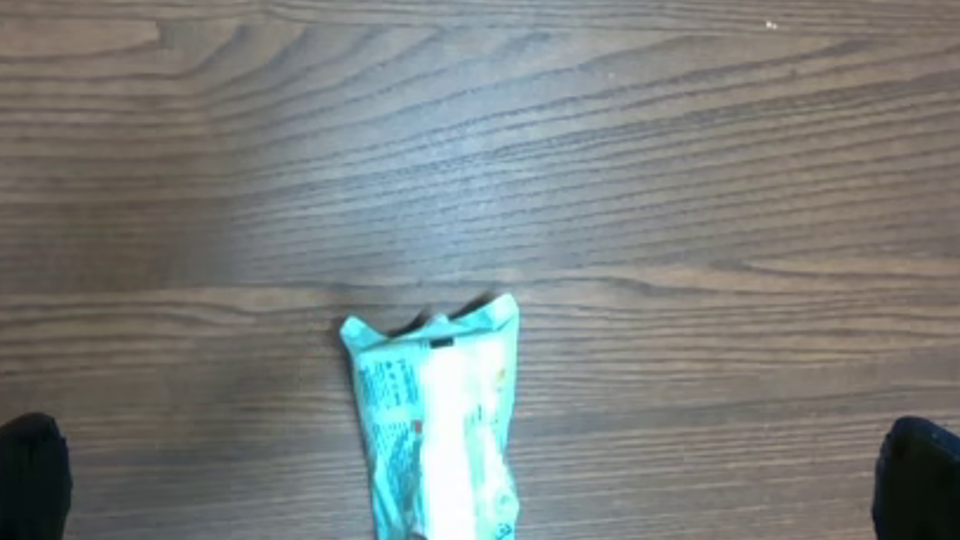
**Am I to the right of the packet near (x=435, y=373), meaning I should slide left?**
Yes.

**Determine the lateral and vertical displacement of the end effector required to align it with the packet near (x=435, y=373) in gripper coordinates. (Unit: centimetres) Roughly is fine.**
left by 1, down by 14

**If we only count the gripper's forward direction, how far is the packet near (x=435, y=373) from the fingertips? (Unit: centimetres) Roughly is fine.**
19

